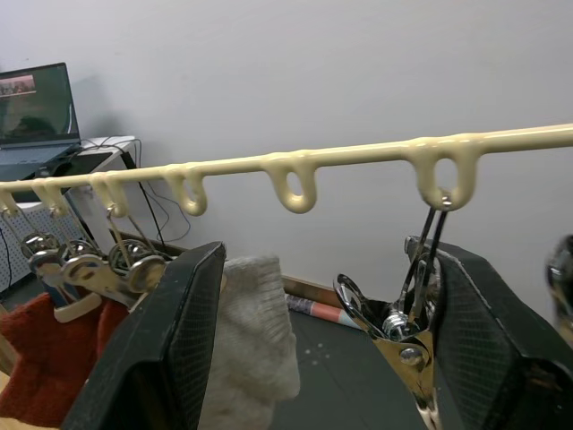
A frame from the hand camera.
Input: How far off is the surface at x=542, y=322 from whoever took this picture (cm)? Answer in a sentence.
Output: The z-distance from the camera to the surface at x=542, y=322 is 6.4 centimeters.
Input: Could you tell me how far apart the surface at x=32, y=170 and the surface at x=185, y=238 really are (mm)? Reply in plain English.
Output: Straight-line distance, the surface at x=32, y=170 to the surface at x=185, y=238: 534 millimeters.
